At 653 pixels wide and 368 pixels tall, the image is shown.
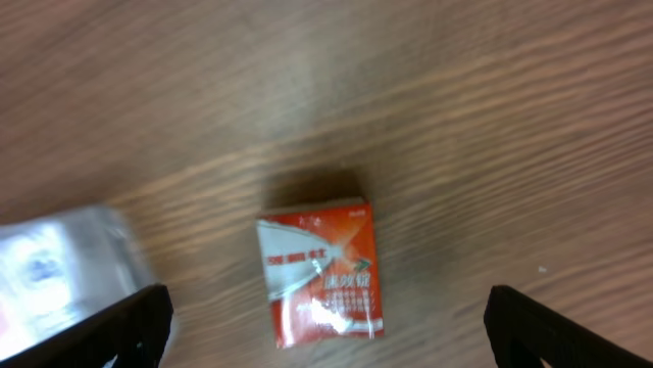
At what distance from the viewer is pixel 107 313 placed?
2.92 inches

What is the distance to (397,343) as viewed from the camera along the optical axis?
250mm

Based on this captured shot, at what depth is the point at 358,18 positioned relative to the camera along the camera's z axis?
0.689 feet

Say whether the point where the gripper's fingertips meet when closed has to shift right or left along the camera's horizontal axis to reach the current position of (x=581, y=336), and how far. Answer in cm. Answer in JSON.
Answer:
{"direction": "right", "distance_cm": 4.9}

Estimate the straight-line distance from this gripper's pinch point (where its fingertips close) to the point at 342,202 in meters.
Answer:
0.117

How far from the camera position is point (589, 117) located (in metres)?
0.222

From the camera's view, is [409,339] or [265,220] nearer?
[265,220]

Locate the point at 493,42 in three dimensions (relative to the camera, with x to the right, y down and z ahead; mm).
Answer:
(110, -91, 213)

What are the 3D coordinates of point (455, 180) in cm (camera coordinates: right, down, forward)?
(9.1, -0.2, 22.9)

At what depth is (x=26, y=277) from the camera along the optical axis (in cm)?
23.5

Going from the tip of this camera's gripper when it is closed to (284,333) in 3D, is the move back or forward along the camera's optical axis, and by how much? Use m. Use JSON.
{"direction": "forward", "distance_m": 0.115}

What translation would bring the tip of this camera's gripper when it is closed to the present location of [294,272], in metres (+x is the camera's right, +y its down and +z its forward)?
(-0.018, 0.020, 0.109)

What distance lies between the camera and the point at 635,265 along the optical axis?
0.790 ft

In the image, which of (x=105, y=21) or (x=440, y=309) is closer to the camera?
(x=105, y=21)

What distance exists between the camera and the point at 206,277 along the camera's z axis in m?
0.239

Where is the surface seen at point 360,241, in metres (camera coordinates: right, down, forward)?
(0.023, 0.036, 0.201)

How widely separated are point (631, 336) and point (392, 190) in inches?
8.62

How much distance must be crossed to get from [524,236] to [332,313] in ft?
0.488

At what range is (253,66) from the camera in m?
0.214

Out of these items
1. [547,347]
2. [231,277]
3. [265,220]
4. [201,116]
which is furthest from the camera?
[231,277]

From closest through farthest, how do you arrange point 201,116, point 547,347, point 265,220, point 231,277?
point 547,347 < point 265,220 < point 201,116 < point 231,277

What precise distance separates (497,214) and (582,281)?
0.282ft

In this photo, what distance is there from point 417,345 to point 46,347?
244 mm

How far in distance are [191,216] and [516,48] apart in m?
0.245

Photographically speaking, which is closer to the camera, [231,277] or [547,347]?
[547,347]

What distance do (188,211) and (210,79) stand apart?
9.1cm

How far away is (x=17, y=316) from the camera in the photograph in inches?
8.89
